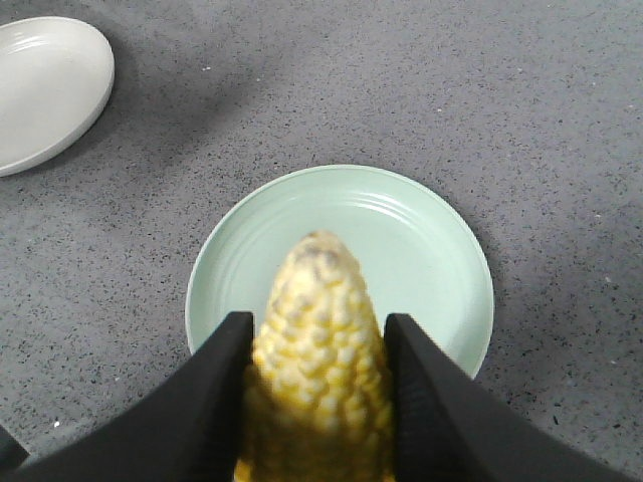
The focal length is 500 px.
Looking at this photo, would you say the point at <42, 131> is nearer to the camera than the point at <620, 239>?
=> no
What is the true 3D distance from the point at <42, 131> to the point at <123, 203> (cm)?
=> 11.8 cm
Find the distance between the point at <28, 138> and the point at <620, 239>. [cm]
=> 48.8 cm
